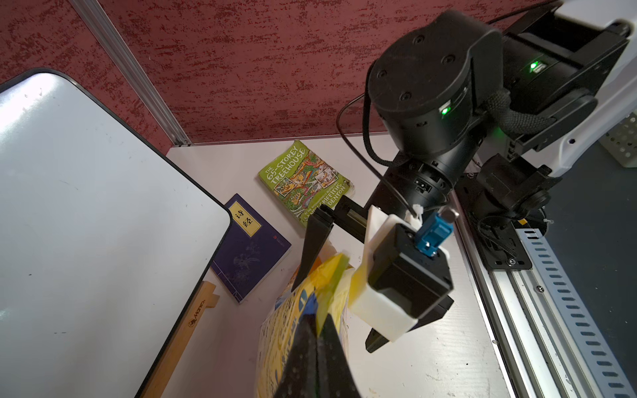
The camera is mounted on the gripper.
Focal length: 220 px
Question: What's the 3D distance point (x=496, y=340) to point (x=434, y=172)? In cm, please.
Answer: 32.7

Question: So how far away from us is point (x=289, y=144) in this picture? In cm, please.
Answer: 61.1

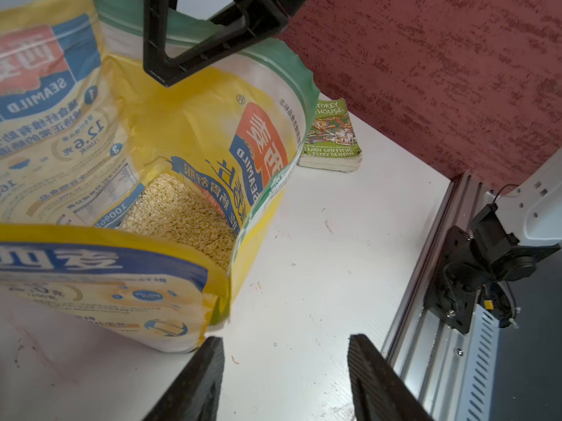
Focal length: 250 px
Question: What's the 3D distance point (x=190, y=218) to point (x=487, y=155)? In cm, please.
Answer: 67.5

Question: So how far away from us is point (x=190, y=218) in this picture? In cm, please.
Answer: 31.5

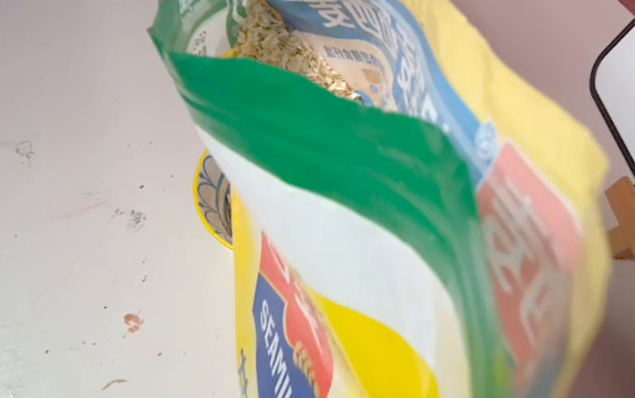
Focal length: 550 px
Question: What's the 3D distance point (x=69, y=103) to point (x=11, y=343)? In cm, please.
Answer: 18.9

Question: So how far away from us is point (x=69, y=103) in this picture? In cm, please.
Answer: 48.4

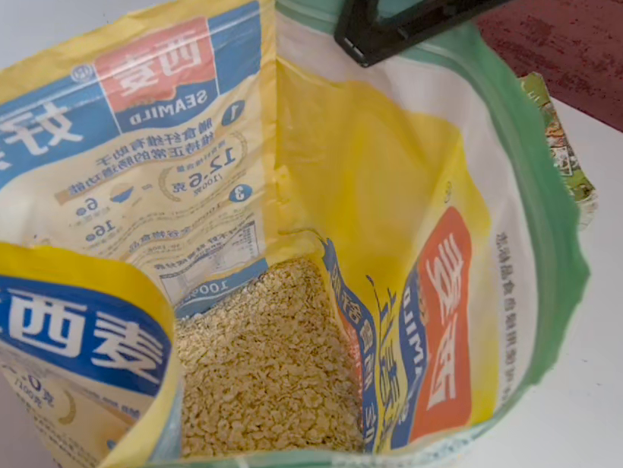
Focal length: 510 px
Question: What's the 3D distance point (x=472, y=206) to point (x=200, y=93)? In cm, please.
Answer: 9.8

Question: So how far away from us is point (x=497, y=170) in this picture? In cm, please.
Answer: 15.8

